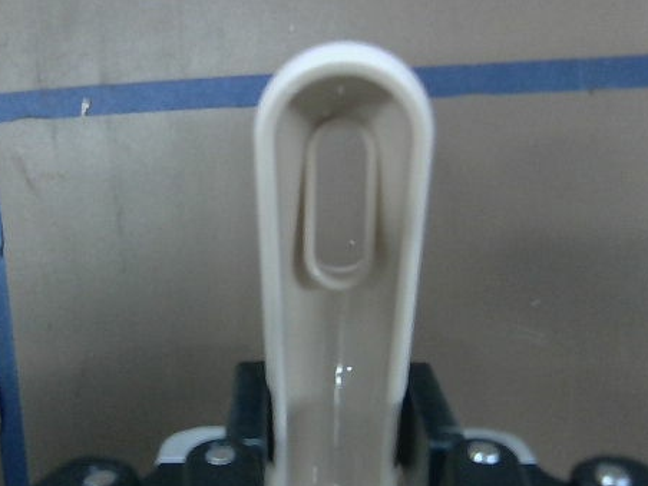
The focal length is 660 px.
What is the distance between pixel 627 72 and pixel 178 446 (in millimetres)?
173

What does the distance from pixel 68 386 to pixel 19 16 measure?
0.424 feet

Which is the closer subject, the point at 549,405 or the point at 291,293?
the point at 291,293

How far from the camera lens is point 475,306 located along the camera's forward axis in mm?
219

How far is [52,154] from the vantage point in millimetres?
223

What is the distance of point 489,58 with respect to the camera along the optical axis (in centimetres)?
20.9

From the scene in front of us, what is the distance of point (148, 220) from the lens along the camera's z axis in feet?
0.73

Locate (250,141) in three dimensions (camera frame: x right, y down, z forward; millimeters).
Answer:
(-24, -34, 218)

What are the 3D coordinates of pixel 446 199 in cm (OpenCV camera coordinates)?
(3.9, -1.4, 21.6)

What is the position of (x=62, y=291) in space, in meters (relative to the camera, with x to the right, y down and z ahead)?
(-0.092, 0.017, 0.229)

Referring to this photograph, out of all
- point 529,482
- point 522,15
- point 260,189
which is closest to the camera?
point 529,482

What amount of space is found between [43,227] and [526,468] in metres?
0.18

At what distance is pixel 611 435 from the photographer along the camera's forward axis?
0.22m

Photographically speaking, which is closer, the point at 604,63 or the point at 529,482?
the point at 529,482

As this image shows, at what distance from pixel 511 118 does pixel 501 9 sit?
1.30 inches

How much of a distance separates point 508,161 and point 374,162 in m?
0.09

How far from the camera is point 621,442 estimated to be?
0.22m

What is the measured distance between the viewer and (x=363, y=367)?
0.485 feet

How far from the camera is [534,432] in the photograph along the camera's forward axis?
0.731ft

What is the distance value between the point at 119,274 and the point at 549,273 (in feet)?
0.47

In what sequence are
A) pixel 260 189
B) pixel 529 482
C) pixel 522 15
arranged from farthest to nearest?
pixel 522 15
pixel 260 189
pixel 529 482

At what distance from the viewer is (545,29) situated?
207 mm

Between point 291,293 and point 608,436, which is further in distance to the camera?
point 608,436
